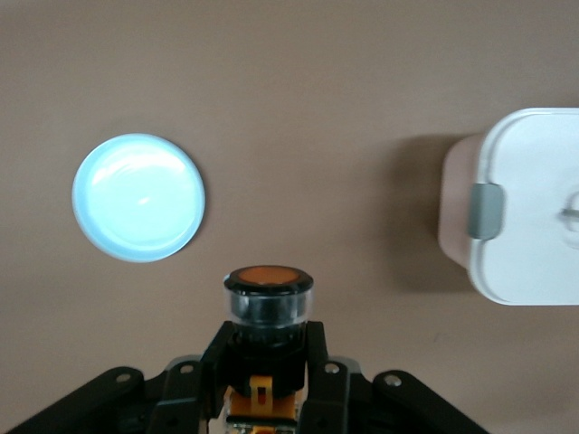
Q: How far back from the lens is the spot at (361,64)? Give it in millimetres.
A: The camera is 518 mm from the spot at (361,64).
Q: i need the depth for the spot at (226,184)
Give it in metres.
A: Somewhere near 0.533 m.
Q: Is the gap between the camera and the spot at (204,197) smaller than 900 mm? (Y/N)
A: Y
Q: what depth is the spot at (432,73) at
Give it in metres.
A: Around 0.526 m.
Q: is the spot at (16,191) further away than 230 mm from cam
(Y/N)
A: Y
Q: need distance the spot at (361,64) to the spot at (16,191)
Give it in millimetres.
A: Roughly 544 mm in a straight line.
